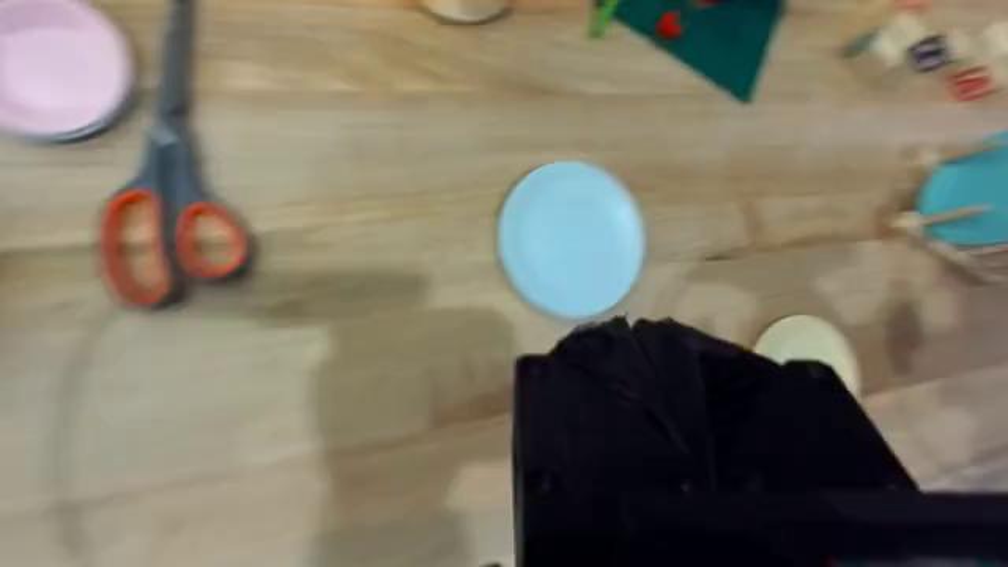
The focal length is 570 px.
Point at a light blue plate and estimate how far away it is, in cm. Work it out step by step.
Pixel: (572, 238)
Opposite edges: (571, 163), (571, 318)
Span in the image = 318 - 163 = 155 px
Actual span ~ 11.6 cm
Depth = focal length * actual span / span in the image = 570 * 11.6 / 155 = 42.7 cm
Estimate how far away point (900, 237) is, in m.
0.538
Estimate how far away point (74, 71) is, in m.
0.328
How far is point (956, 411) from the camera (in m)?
0.544
